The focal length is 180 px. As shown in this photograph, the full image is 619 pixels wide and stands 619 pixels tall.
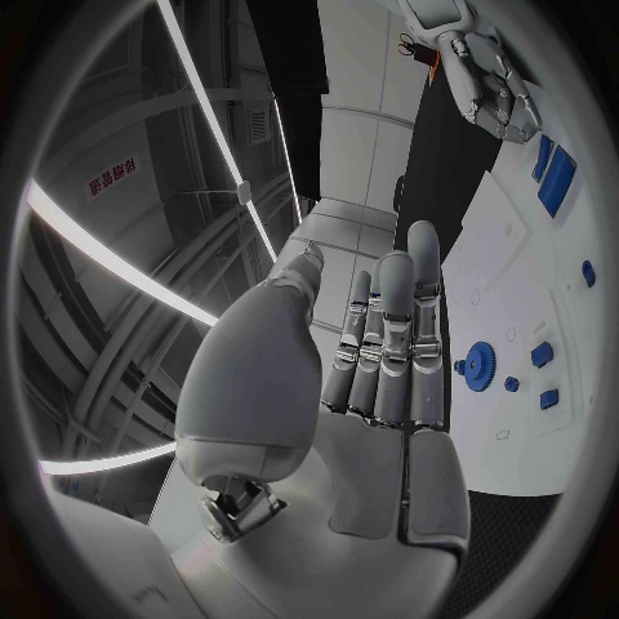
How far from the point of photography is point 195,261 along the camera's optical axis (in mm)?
1806

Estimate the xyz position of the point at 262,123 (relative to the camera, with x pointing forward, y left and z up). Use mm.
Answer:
(2822, 1073, 3138)

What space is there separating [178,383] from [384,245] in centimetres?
307.5

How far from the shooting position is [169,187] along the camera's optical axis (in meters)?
1.638

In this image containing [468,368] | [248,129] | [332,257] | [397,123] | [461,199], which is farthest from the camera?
[248,129]

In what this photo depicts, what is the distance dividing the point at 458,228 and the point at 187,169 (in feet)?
9.557

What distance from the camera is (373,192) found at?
1.876m

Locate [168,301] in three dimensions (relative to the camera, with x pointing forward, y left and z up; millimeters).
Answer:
(1211, 1255, 57)

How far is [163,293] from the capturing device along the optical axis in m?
1.171

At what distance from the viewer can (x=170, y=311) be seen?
1.641 metres

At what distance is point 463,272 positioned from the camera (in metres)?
0.272

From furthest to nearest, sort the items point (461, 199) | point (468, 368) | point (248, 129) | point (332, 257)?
1. point (248, 129)
2. point (332, 257)
3. point (461, 199)
4. point (468, 368)

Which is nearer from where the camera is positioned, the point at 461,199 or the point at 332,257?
the point at 461,199

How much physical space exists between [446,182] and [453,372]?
0.428 metres

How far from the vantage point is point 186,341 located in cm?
196.0

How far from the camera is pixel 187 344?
1.982 m

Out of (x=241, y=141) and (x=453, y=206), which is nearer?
(x=453, y=206)

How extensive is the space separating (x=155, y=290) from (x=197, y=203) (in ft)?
4.755

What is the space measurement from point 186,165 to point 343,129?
2094 mm

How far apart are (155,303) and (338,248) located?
2.101 meters

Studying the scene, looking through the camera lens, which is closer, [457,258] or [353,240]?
[457,258]

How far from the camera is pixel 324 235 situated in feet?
6.739

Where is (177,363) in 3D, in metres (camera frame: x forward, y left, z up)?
(1.868, 1.802, -0.569)
